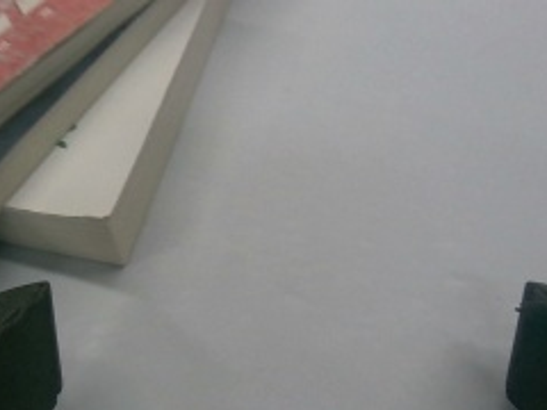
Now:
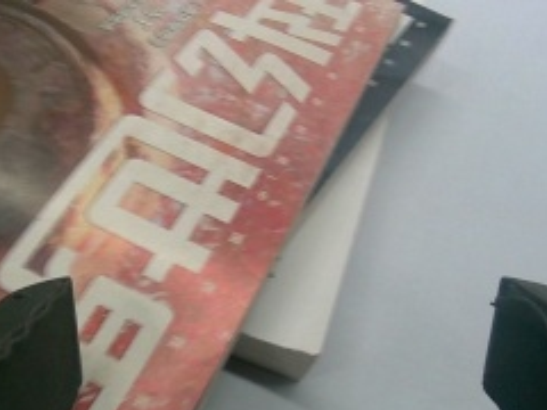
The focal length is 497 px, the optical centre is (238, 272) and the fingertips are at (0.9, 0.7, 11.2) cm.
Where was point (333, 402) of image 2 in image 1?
[164, 282]
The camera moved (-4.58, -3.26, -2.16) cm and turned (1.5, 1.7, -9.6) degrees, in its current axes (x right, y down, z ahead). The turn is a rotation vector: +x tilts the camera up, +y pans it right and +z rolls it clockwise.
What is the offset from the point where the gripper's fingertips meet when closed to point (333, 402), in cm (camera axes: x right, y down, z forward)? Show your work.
Match in image 1: (164, 282)
Lens distortion: small
Corrected for the turn = (164, 282) rotated by (-1.5, -1.7, 9.6) degrees = (147, 281)
Disparity in x = 147 - 333 = -186 px
Pixels from centre = 147 - 238 = -91 px
Depth = (focal length * move right - pixels from centre * move ahead) / disparity = (497 * (-4.58) - (-91) * (-2.16)) / (-186) = (-2276.26 - 196.56) / (-186) = -2472.82 / (-186) = 13.3 cm
Right of the camera = (x - centre x) * depth / focal length = (333 - 238) * 13.3 / 497 = 2.5 cm
Down from the camera = (y - centre y) * depth / focal length = (402 - 272) * 13.3 / 497 = 3.5 cm
From the fingertips = (right, down, depth) - fingertips = (2.5, 3.5, 13.3) - (0.9, 0.7, 11.2) = (1.6, 2.8, 2.1) cm
Is that point where the fingertips would close? no
